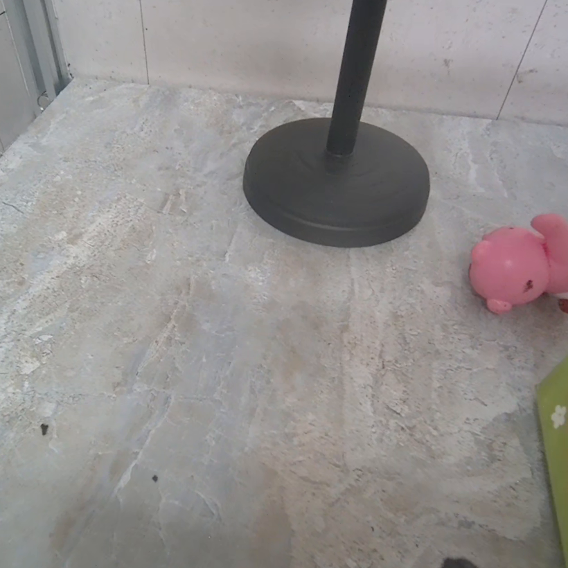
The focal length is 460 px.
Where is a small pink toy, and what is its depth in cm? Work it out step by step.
Pixel: (524, 264)
Opposite edges: (552, 214), (553, 296)
Size in pixels = sqrt((553 - 552)**2 + (296 - 214)**2) = 82 px
Physical size ~ 3.5 cm
Depth = focal length * physical size / size in pixels = 460 * 3.5 / 82 = 19.6 cm
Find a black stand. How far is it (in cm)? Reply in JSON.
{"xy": [335, 177], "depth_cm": 27.4}
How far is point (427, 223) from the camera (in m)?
0.267
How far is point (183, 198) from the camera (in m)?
0.287
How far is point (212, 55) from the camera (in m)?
0.395
